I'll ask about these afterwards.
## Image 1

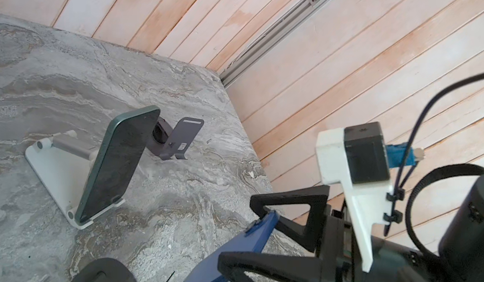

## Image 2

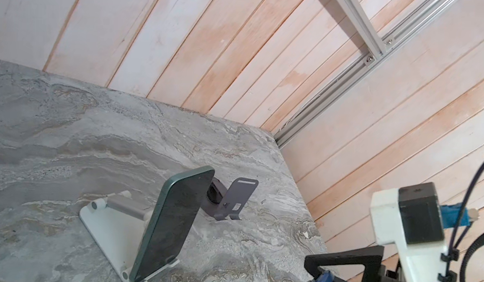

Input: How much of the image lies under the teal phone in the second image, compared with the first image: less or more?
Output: less
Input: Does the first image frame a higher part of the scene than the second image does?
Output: no
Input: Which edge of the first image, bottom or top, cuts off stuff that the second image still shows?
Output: top
